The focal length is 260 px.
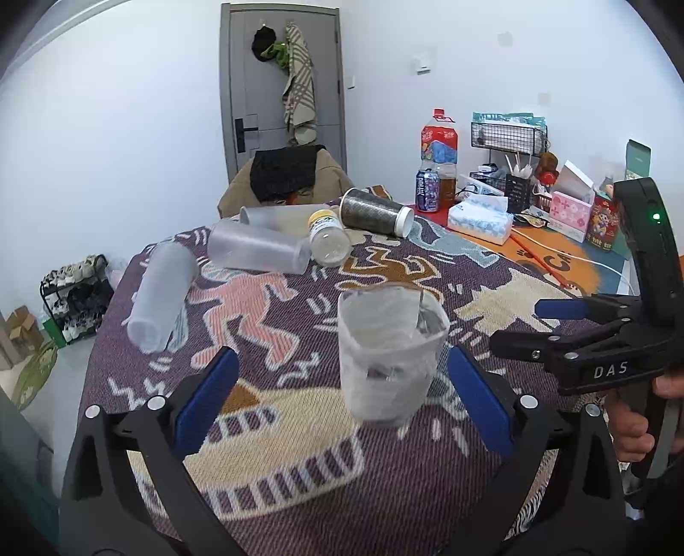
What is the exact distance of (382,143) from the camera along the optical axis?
1.49m

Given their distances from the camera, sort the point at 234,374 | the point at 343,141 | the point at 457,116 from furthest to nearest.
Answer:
the point at 343,141, the point at 457,116, the point at 234,374

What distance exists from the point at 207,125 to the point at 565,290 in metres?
1.88

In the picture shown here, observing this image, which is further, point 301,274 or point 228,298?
point 301,274

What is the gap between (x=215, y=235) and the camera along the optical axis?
0.38 m

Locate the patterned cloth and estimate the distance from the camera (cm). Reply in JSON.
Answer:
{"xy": [299, 462], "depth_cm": 15.8}

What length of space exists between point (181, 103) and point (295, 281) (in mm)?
1652

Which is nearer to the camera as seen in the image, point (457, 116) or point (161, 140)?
point (457, 116)

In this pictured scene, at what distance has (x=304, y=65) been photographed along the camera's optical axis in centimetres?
131.2

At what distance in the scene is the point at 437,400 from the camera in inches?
7.97

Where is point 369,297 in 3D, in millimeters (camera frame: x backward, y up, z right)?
(-177, -15, 18)

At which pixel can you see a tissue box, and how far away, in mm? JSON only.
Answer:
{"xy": [479, 218], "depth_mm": 500}

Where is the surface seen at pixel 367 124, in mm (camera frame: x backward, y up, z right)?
(-1541, 1000, 173)

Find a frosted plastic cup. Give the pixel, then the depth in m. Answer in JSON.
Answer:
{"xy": [260, 247], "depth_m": 0.388}

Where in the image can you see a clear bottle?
(329, 235)

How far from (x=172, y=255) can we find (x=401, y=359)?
344 millimetres

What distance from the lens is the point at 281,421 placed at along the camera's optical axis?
191mm

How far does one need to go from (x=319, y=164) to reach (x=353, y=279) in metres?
0.77

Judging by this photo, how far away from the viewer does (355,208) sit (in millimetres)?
514

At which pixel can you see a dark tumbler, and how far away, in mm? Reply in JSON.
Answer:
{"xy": [376, 212], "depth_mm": 497}

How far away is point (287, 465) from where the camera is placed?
0.509 feet

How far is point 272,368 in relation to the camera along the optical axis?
0.24 m
